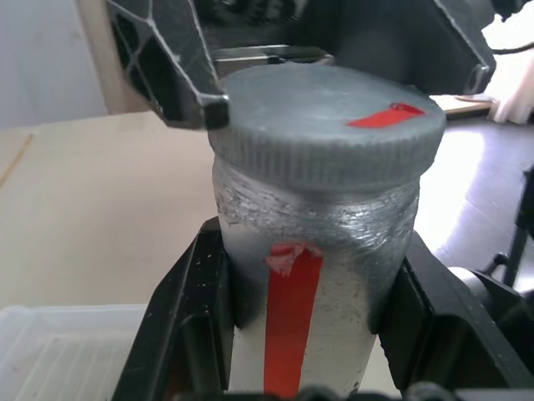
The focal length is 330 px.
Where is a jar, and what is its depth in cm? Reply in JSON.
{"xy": [312, 276], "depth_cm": 6.0}
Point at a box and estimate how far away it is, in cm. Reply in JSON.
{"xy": [76, 351], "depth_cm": 22.5}
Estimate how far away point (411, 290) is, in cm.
6.4
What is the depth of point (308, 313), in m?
0.065
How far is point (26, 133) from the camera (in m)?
0.529
